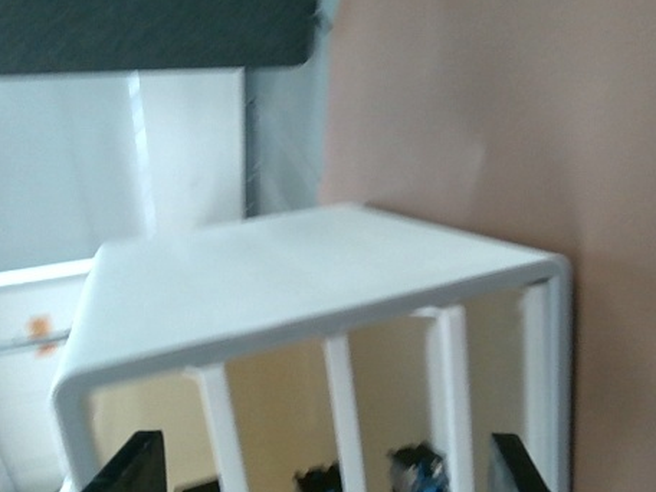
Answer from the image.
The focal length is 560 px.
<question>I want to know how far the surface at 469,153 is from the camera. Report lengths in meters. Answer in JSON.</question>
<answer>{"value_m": 0.434}</answer>
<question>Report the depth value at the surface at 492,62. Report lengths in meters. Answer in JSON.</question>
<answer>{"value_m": 0.392}</answer>
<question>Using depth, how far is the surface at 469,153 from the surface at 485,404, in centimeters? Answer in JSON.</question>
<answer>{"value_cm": 19.2}</answer>
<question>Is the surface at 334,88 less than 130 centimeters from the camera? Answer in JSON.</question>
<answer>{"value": true}</answer>
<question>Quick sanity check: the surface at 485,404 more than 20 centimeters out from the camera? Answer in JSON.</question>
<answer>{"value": true}</answer>
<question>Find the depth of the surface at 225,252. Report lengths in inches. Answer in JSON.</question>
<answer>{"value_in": 18.3}</answer>
